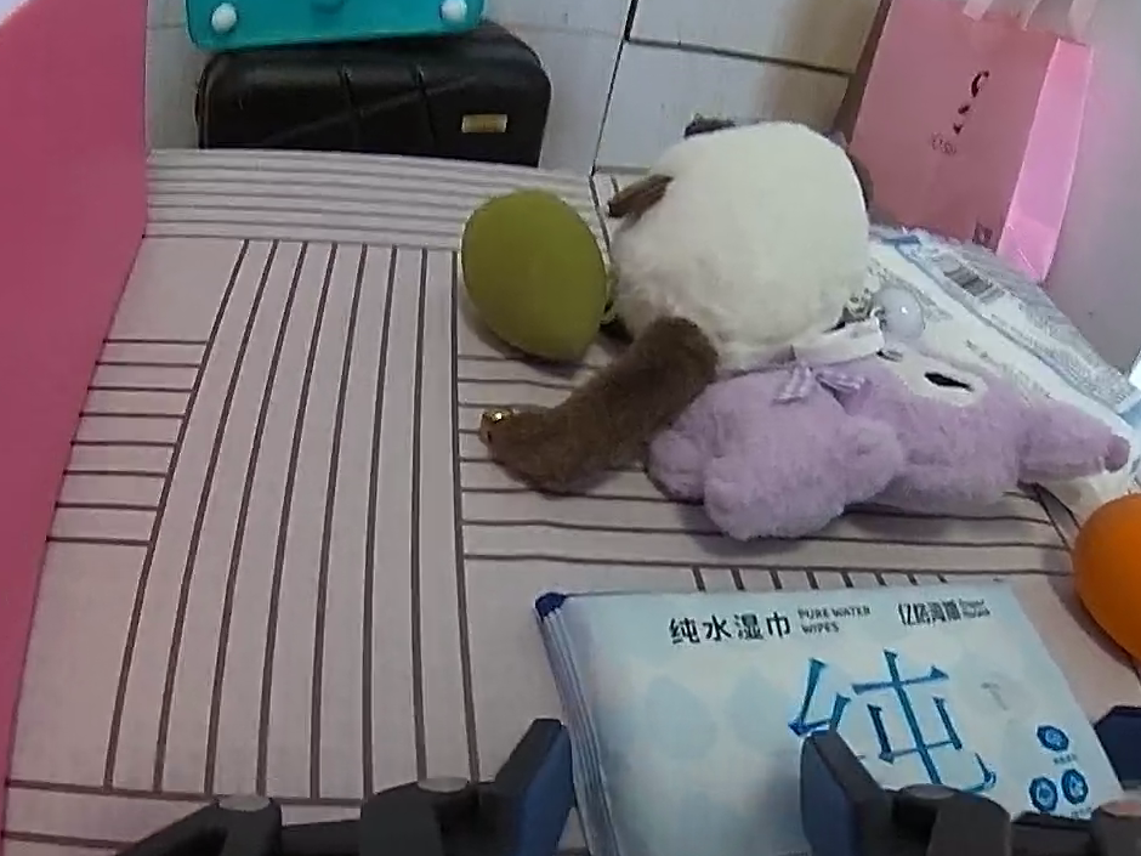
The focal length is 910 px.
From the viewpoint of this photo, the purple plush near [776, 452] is 8 inches away.
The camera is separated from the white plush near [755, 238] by 9 inches.
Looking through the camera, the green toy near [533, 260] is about 9 inches away.
